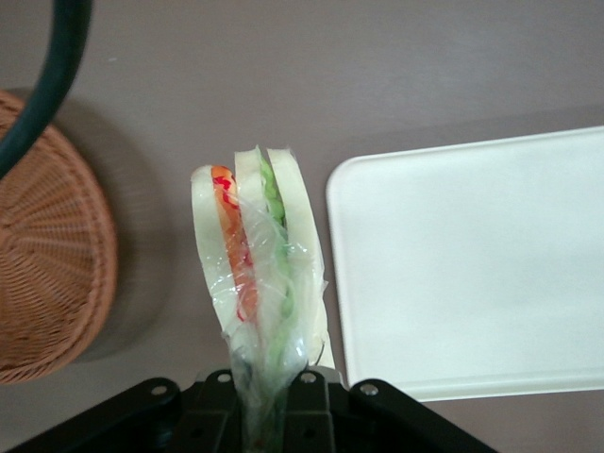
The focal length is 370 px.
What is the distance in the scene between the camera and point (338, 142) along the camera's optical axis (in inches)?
13.73

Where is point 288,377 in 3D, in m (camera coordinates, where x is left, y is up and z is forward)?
(0.005, -0.047, 0.117)

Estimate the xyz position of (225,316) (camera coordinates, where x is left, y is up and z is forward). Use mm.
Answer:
(32, -34, 146)

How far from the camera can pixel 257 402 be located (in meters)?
0.12

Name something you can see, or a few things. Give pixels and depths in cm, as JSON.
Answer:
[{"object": "basket", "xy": [52, 274], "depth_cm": 37.8}, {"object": "tray", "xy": [472, 274], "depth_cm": 36.6}, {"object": "sandwich", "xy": [257, 274], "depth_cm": 14.6}]

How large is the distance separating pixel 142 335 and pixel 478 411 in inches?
15.06

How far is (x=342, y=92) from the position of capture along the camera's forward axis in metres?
0.34

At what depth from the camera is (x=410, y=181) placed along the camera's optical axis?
351 millimetres

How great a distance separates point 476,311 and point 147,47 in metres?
0.41

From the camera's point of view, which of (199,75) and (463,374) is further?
(463,374)

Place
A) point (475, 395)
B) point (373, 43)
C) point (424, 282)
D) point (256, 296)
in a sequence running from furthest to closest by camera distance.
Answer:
point (475, 395) > point (424, 282) > point (373, 43) > point (256, 296)

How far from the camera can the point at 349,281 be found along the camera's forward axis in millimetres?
373

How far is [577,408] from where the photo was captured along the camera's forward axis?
392mm

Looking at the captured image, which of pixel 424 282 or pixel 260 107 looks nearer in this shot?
pixel 260 107

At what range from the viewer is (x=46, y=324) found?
395 millimetres

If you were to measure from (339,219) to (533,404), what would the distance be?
0.29m

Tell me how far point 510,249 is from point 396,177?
0.13m

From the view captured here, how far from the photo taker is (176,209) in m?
0.37
